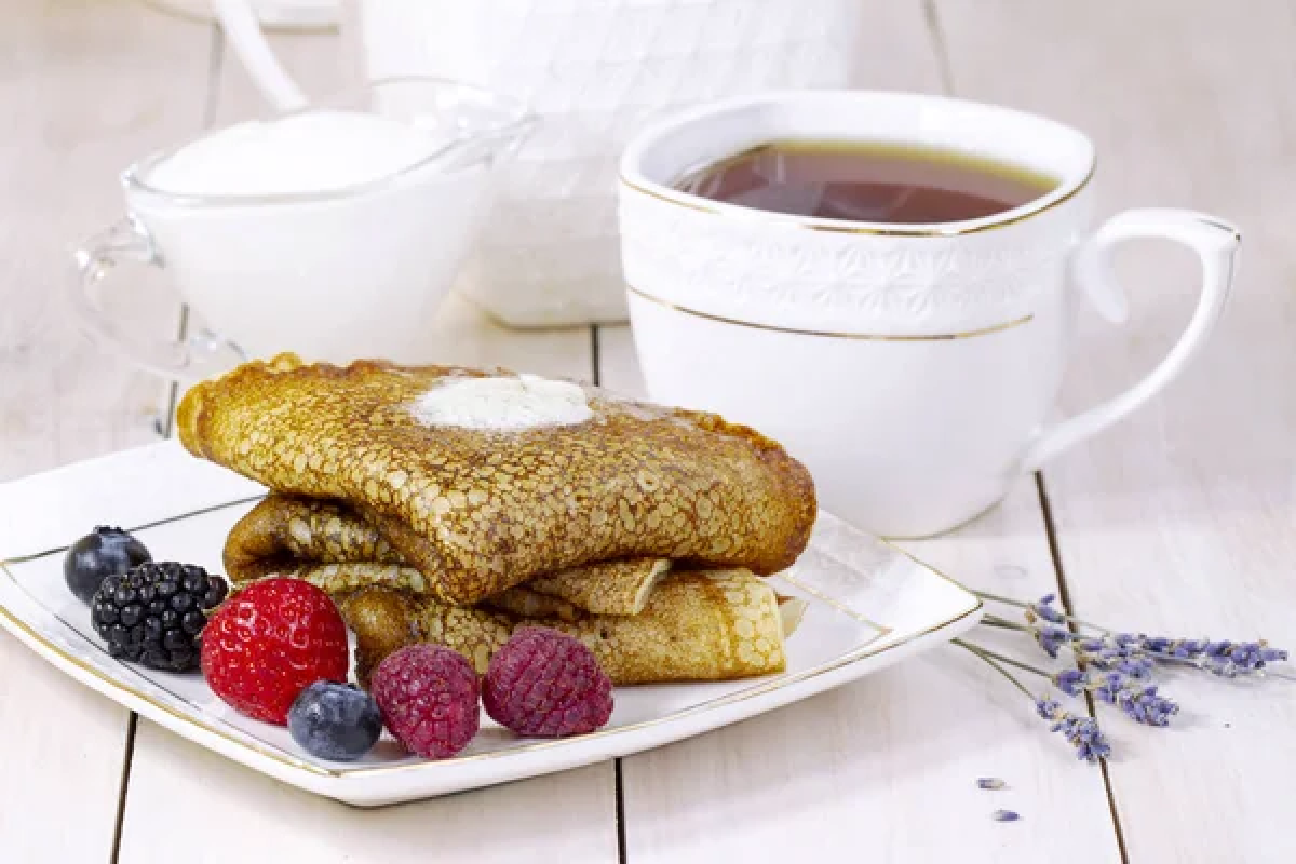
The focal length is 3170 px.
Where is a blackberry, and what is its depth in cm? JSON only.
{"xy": [156, 614], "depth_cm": 57.0}
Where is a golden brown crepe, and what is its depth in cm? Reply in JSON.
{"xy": [497, 476], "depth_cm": 55.7}
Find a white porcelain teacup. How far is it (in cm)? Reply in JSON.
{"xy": [888, 303], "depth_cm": 62.2}
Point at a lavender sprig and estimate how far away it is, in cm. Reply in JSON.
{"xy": [1137, 644], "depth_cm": 60.3}
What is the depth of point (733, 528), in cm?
57.8
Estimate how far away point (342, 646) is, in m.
0.559
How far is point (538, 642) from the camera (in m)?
0.545
